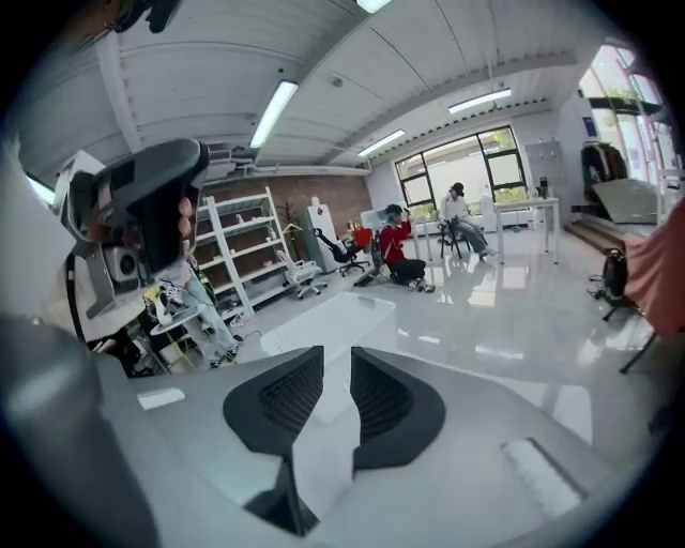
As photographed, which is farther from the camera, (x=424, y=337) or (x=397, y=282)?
(x=397, y=282)

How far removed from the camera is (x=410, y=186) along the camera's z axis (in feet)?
15.489

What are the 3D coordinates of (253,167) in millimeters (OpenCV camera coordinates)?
(-1725, -2027, 2659)

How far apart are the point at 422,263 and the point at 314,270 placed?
1558mm

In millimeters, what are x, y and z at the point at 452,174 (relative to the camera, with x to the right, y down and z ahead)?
(3164, -2699, 3670)

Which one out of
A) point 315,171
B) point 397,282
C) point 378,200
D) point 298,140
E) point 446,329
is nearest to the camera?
point 446,329

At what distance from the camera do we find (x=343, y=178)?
472.3cm

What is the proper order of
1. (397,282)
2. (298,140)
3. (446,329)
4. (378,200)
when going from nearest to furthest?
(446,329) < (397,282) < (298,140) < (378,200)

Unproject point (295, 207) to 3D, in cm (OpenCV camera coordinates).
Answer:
(-108.7, -153.6, 372.9)

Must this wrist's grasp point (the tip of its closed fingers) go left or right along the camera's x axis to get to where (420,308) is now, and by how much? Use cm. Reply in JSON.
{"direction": "right", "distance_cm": 76.6}

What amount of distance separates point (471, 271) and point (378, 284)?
4.194ft

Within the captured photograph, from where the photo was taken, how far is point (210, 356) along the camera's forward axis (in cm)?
128.1

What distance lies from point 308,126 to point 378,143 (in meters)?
1.533

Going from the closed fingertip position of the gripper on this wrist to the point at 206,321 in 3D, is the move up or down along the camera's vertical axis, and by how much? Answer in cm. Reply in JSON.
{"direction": "down", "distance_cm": 44.1}

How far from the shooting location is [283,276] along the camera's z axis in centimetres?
347.6

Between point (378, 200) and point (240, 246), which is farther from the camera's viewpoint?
point (378, 200)

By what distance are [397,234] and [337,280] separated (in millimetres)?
1444

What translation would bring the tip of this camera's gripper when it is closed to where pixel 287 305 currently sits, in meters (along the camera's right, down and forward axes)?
(-0.835, 0.510, 2.360)

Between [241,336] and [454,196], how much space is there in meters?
3.750

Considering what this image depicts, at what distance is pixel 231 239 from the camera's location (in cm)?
277.8

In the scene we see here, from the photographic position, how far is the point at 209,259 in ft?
8.176

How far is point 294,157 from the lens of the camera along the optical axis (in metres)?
3.364

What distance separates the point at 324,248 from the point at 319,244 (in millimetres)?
153

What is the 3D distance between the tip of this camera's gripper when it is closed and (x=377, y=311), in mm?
448

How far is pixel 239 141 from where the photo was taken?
6.637 ft

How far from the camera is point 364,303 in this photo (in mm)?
560

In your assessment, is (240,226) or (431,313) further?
(240,226)
